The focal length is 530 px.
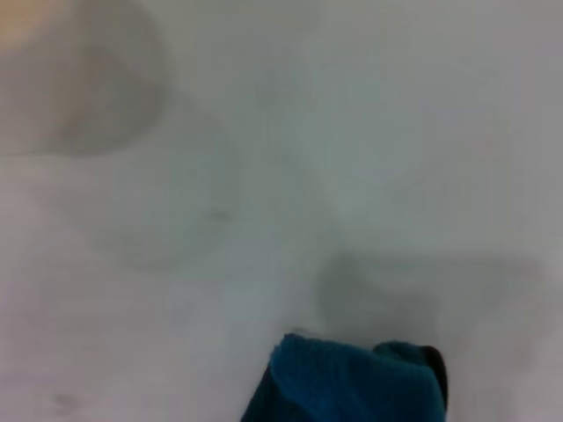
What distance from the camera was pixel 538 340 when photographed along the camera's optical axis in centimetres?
23.0

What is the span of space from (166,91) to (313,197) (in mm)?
77

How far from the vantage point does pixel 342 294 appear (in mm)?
218

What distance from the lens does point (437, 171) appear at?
0.244m

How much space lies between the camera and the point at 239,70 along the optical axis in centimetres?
23.9

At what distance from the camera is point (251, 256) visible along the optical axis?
8.48 inches

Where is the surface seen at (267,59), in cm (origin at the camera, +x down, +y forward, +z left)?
(-7.0, 24.4, 0.9)

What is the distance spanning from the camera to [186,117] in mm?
227

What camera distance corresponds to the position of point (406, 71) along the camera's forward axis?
256mm

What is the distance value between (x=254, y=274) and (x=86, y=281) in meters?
0.063

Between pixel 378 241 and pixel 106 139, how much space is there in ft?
0.396

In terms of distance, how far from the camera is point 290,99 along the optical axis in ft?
0.788

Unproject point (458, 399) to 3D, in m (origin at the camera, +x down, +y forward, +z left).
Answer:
(0.075, 0.215, -0.068)

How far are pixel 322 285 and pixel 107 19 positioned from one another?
14.7 cm

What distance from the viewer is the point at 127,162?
216mm

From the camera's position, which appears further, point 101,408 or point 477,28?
point 477,28

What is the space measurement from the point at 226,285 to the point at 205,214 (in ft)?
0.099

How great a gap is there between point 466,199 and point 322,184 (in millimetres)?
67

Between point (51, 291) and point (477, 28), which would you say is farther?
point (477, 28)

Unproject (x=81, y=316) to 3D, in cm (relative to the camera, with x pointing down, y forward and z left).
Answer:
(3.8, 19.5, 7.5)
